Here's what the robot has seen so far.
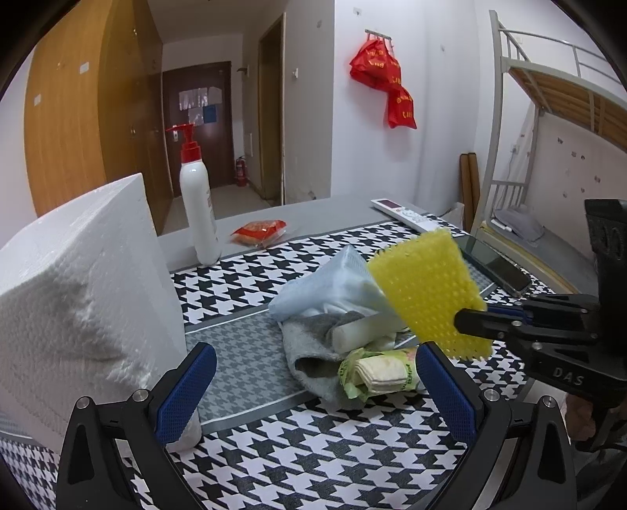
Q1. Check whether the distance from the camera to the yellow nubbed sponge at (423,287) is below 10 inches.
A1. yes

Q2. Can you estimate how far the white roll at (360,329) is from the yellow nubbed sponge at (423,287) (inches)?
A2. 2.3

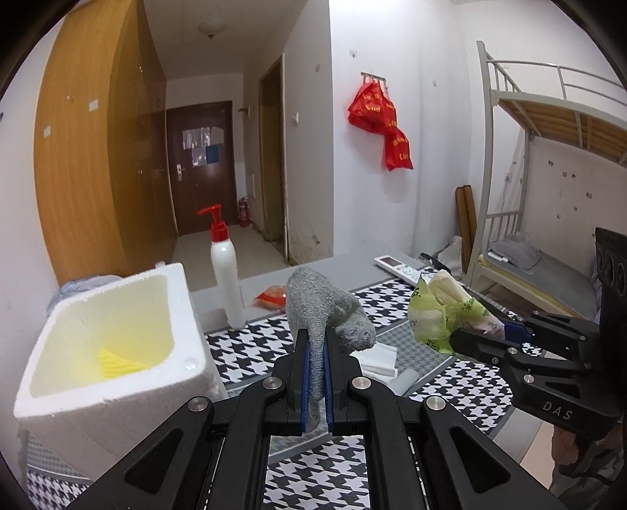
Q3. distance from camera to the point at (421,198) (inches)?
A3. 67.9

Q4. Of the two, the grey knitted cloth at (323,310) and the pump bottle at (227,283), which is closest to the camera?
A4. grey knitted cloth

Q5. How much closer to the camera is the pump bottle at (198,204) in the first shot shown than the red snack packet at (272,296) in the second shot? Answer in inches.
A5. 6.2

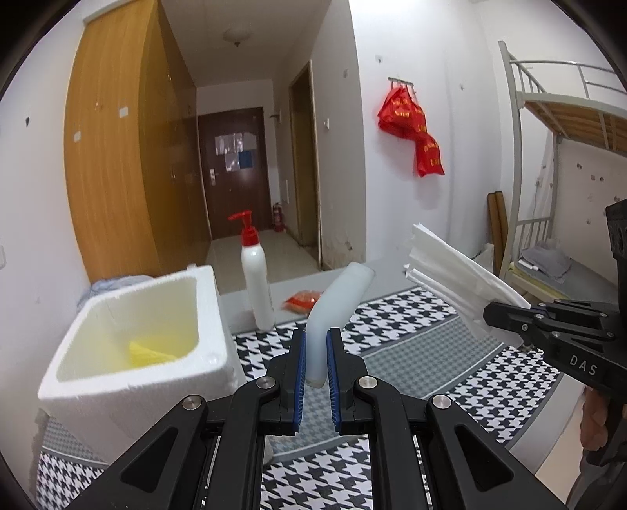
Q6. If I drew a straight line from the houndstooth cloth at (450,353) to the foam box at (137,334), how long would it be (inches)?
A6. 17.2

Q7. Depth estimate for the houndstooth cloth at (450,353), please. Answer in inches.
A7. 12.3

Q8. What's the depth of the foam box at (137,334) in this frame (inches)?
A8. 9.2

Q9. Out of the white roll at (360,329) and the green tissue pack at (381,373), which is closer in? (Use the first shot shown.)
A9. green tissue pack

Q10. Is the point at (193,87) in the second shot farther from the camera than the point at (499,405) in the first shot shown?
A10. yes

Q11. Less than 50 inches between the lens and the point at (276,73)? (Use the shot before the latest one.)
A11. no

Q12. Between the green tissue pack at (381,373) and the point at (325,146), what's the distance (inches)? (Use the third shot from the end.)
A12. 55.4

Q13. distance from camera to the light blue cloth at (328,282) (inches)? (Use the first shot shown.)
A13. 7.3

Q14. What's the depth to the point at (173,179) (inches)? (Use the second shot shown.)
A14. 117.1

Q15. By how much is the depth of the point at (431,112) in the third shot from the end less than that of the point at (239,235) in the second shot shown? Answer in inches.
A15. 75.0

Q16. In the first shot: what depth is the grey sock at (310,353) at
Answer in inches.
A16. 6.3

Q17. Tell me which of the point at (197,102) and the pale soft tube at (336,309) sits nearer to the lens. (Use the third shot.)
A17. pale soft tube at (336,309)

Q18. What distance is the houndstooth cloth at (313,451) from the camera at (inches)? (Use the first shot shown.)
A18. 5.4

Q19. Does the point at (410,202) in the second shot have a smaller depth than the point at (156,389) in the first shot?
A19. no

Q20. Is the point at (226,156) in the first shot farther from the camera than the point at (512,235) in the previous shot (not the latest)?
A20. yes

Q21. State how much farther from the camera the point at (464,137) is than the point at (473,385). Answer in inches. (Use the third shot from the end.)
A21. 60.6

